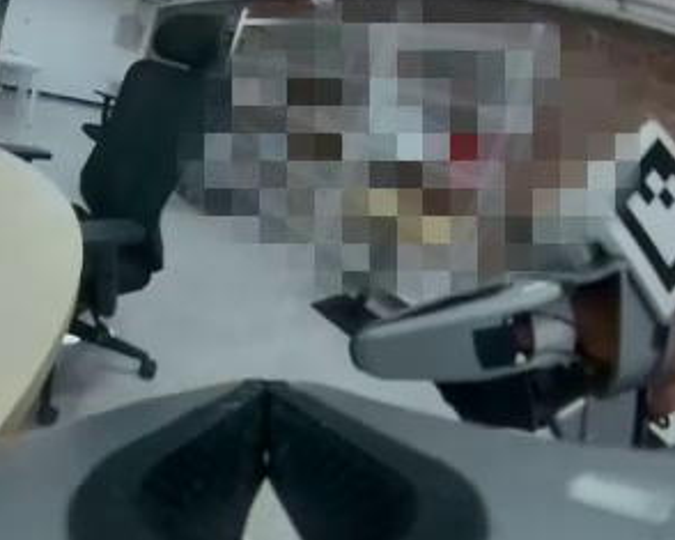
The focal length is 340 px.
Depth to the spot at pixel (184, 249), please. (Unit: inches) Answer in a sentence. Looking through the camera, the spot at pixel (184, 249) is about 76.6 in away.
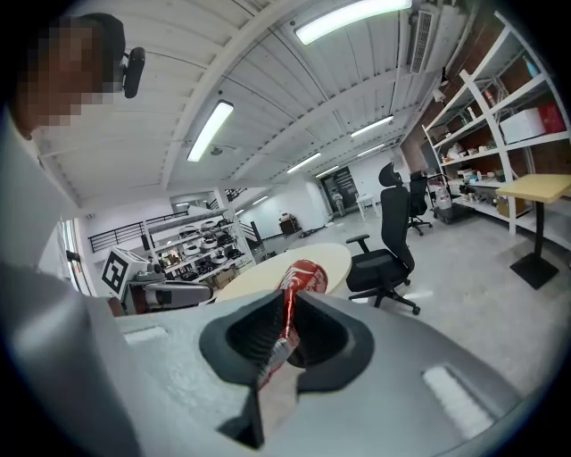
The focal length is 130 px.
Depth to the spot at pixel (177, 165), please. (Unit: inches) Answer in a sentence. Looking through the camera, the spot at pixel (177, 165) is about 80.2 in away.
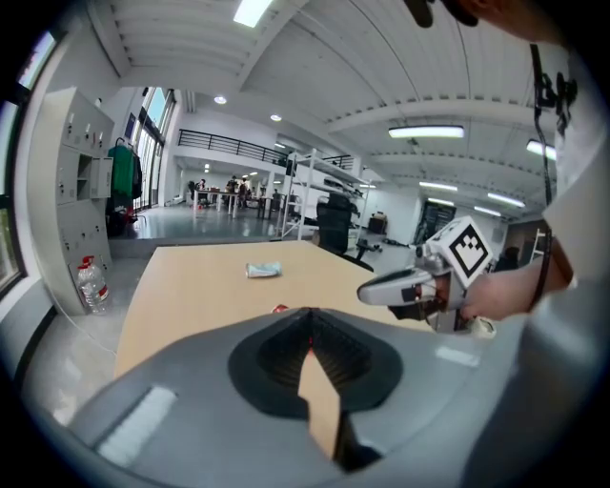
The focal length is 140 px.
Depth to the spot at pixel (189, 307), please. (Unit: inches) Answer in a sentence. Looking through the camera, the spot at pixel (189, 307) is about 12.2 in away.
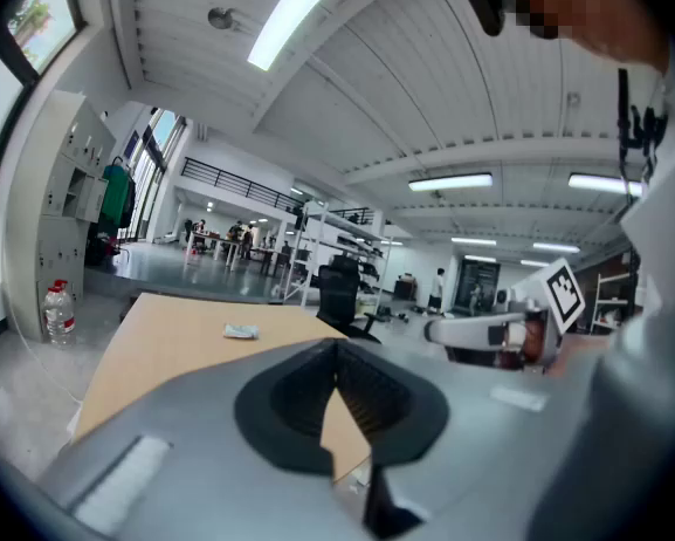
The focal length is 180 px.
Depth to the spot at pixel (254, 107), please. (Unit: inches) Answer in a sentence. Looking through the camera, the spot at pixel (254, 107) is about 61.3 in away.
